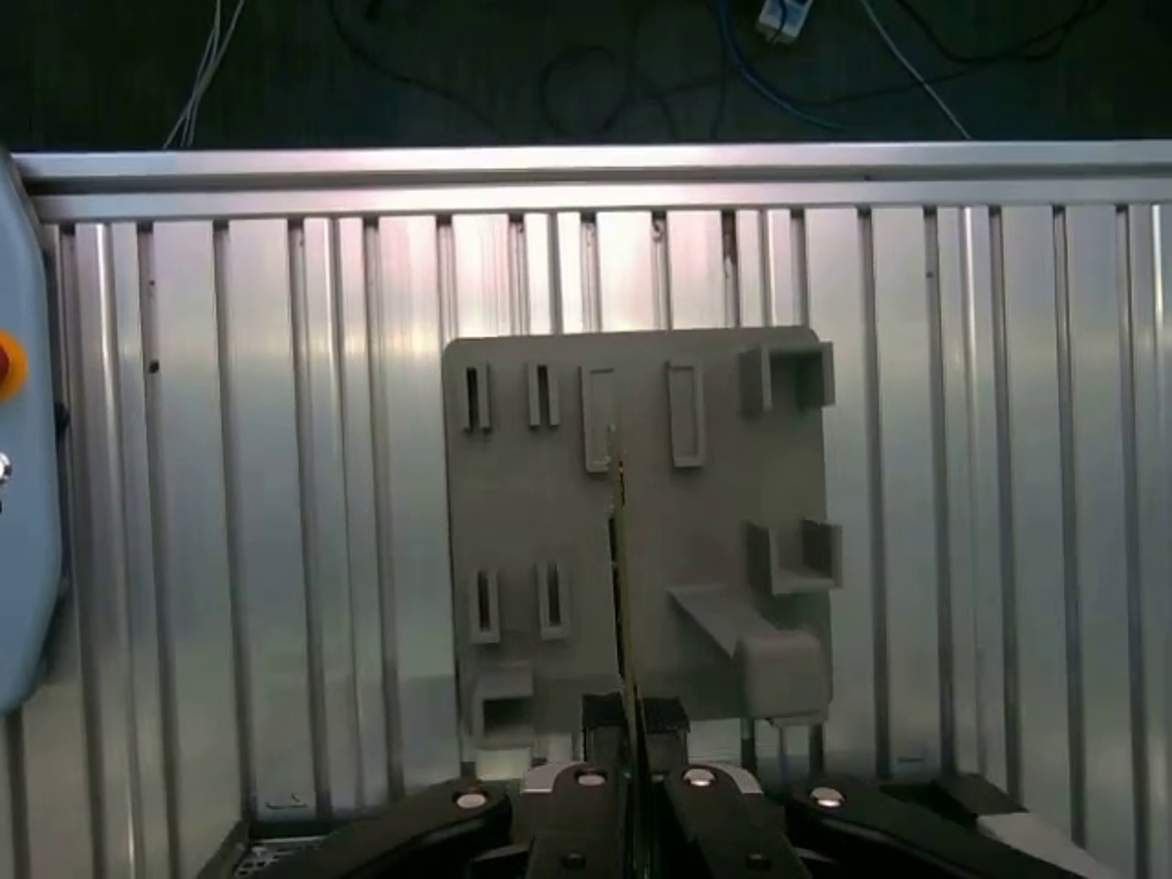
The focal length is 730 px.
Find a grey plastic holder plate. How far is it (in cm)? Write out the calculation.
Location: (715, 411)
Edges: (452, 544), (836, 528)
Apparent size = √((836 - 452)² + (544 - 528)²) = 384 px
Real size ≈ 20.1 cm
Depth = focal length · real size / apparent size = 730 · 20.1 / 384 = 38.2 cm
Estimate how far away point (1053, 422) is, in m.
0.421
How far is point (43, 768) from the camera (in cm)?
38.3
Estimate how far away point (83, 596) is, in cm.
38.3
